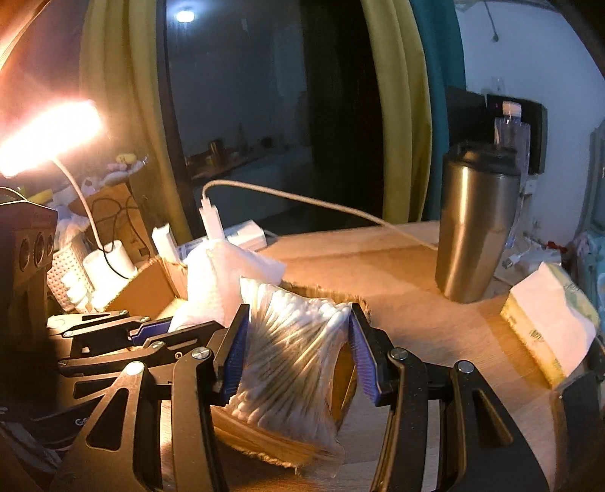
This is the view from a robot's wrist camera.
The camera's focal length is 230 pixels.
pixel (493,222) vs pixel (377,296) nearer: pixel (493,222)
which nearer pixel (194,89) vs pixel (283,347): pixel (283,347)
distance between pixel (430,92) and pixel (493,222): 74.6 centimeters
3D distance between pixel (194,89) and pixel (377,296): 73.4 centimeters
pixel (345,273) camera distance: 30.4 centimeters
